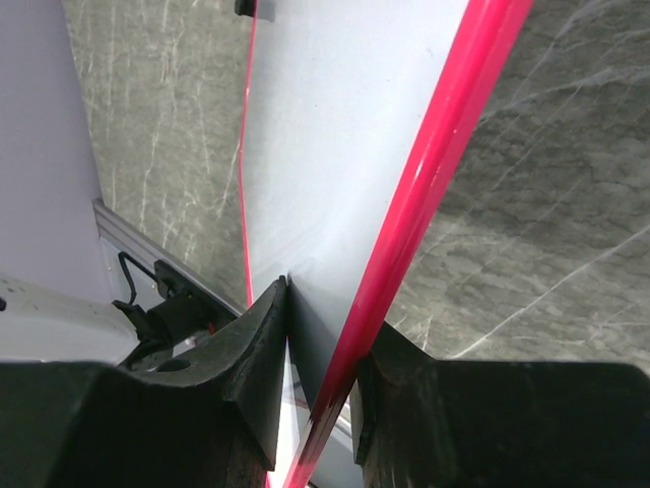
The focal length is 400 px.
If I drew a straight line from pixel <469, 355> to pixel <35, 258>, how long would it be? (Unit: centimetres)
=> 70
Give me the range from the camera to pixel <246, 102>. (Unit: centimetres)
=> 36
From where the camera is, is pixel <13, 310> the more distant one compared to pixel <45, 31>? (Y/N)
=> N
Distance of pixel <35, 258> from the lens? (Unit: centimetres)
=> 66
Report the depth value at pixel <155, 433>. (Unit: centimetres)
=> 5
